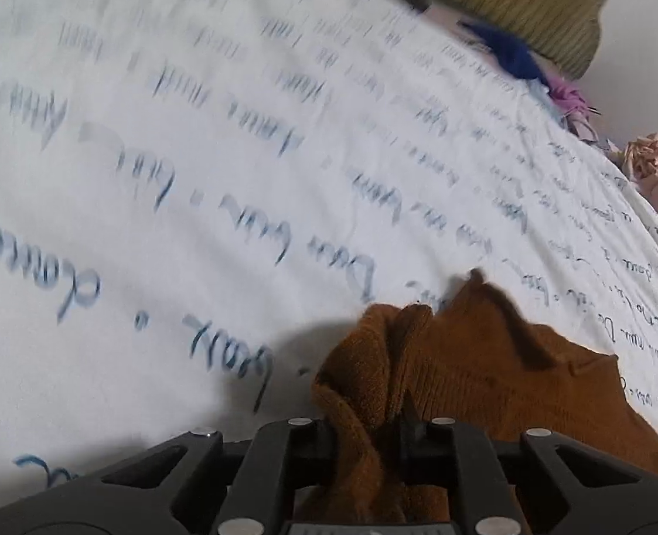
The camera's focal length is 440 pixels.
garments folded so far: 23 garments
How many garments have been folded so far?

23 garments have been folded so far.

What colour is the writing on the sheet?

The writing is blue.

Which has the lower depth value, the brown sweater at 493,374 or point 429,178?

The brown sweater at 493,374

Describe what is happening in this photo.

A black gripper at the bottom of the view is at a piece of brown knitted clothing, which looks bunched up between its jaws. Underneath is a white sheet covered in rows of blue writing. More fabric items in several colours are piled near the top right.

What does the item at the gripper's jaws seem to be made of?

It seems to be made of soft knitted fabric.

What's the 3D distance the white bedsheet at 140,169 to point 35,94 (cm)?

7.0 cm

